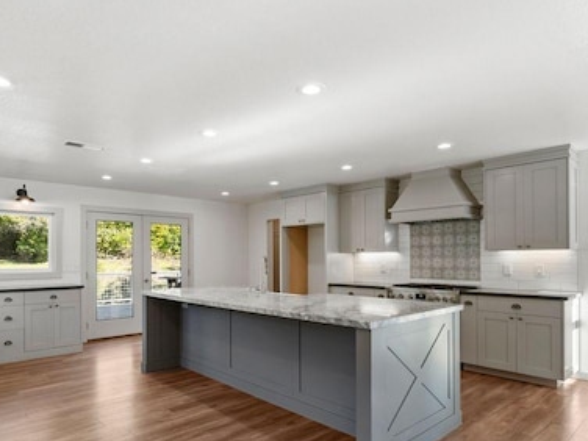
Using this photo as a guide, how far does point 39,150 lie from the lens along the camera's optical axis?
4.24 metres

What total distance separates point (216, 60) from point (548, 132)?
3.10 meters

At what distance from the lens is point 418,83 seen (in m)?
2.86

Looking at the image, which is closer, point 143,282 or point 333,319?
point 333,319

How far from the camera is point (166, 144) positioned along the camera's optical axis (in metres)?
4.14

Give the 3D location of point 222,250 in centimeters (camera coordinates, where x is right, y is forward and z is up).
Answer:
(-141, 817, -60)

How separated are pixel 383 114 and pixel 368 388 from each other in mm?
2045

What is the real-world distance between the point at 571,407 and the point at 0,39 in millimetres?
4873

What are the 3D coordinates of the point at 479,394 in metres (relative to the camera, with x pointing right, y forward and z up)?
(1.71, 4.09, -1.64)

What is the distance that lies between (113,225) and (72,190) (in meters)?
0.83

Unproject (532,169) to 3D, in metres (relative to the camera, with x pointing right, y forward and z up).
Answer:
(2.43, 4.78, 0.50)

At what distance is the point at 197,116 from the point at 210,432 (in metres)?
2.40

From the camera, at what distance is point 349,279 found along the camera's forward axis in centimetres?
682

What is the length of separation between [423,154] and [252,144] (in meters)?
1.83

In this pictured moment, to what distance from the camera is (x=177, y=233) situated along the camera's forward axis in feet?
24.6

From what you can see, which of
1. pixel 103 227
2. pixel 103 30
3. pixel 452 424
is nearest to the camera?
pixel 103 30

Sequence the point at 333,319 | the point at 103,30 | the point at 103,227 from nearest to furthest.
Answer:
the point at 103,30
the point at 333,319
the point at 103,227

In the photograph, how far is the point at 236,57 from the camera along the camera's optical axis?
241 centimetres

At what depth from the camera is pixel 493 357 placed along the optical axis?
4713mm

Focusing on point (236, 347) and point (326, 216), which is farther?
point (326, 216)

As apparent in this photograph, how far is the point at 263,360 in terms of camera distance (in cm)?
371

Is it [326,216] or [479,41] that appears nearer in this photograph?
[479,41]

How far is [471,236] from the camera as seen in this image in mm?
5656
